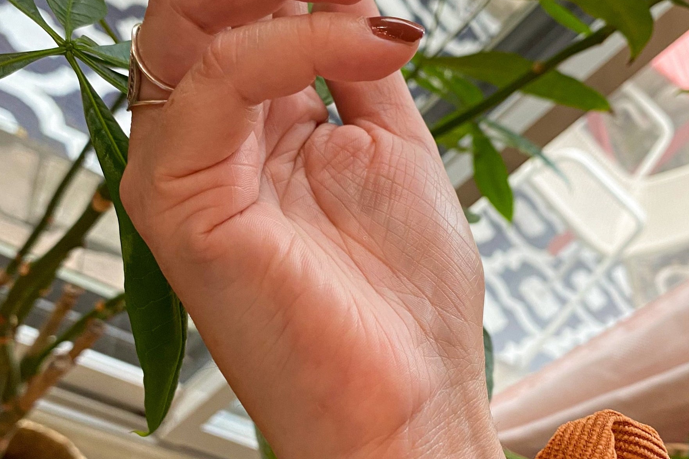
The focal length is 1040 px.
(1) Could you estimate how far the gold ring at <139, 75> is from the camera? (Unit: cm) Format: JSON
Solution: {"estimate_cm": 23.5}
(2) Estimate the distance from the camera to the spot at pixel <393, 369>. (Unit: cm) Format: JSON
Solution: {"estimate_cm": 26.6}
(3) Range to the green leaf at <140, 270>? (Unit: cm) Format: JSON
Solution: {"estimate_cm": 26.1}
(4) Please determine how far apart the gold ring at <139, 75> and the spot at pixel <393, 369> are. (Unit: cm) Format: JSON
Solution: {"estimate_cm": 9.4}
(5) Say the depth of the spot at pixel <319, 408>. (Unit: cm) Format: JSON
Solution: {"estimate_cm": 25.9}
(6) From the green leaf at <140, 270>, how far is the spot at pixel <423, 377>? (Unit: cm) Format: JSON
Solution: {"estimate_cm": 7.8}
